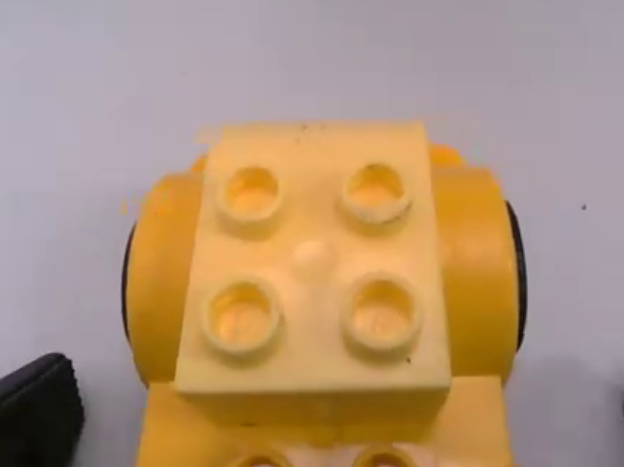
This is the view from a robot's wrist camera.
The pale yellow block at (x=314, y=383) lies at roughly 6.7 centimeters from the camera.
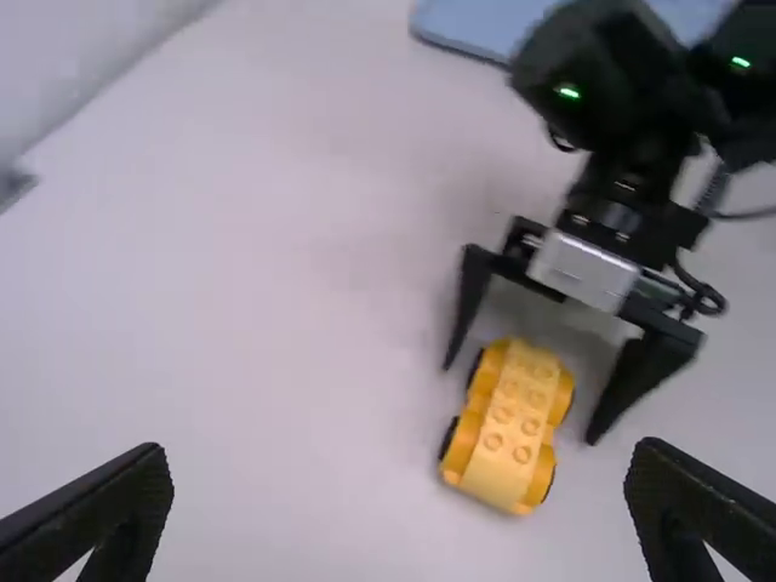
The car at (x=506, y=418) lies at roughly 25.4 centimeters from the camera.
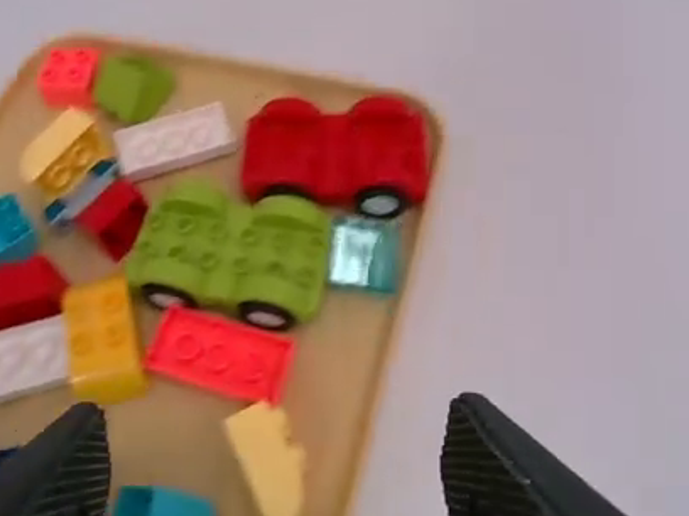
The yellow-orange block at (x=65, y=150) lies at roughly 35.6 centimeters from the camera.
